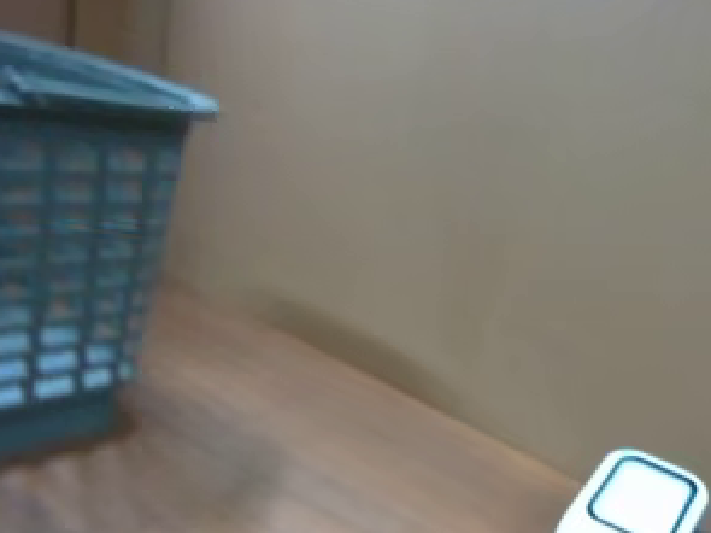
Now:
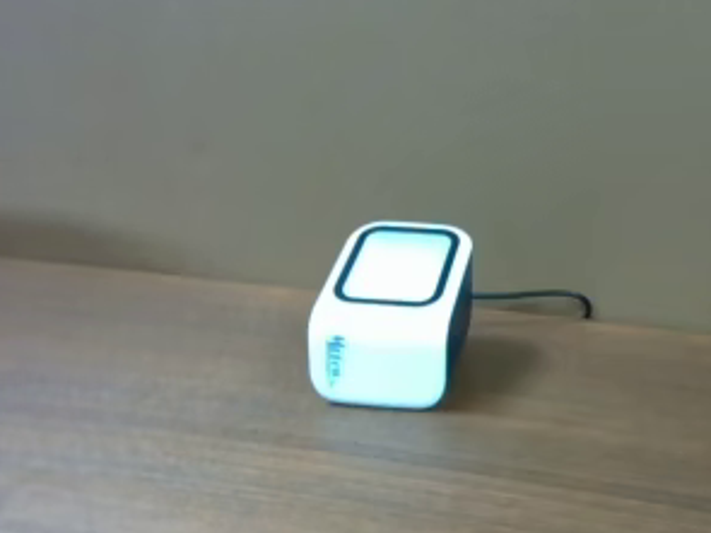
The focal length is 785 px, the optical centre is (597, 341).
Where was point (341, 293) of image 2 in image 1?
[591, 510]
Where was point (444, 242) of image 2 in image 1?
[685, 490]
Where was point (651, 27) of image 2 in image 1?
out of view
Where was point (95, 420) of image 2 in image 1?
out of view
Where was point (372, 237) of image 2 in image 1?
[627, 465]
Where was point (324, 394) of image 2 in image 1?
out of view
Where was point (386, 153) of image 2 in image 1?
[656, 386]
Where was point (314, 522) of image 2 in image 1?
out of view
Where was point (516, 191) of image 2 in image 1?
out of view
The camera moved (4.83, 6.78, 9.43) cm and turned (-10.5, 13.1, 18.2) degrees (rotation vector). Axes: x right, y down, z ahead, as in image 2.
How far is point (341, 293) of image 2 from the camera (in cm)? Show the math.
In image 1: (591, 510)
Lens distortion: small
Corrected for the turn = (591, 510) rotated by (10.5, -13.1, -18.2) degrees = (444, 389)
Parallax in x = 444 - 341 = 103 px
Pixels from centre = 444 - 597 = -153 px
Depth = (focal length * move right - pixels from centre * move ahead) / parallax = (785 * 4.83 - (-153) * 9.43) / 103 = (3791.55 - (-1442.79)) / 103 = 5234.34 / 103 = 50.8 cm
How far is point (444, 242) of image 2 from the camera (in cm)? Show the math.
In image 1: (685, 490)
Lens distortion: small
Corrected for the turn = (685, 490) rotated by (10.5, -13.1, -18.2) degrees = (526, 340)
Parallax in y = 340 - 242 = 98 px
Pixels from centre = 340 - 341 = -1 px
Depth = (focal length * move down - pixels from centre * move ahead) / parallax = (785 * 6.78 - (-1) * 9.43) / 98 = (5322.3 - (-9.43)) / 98 = 5331.73 / 98 = 54.4 cm
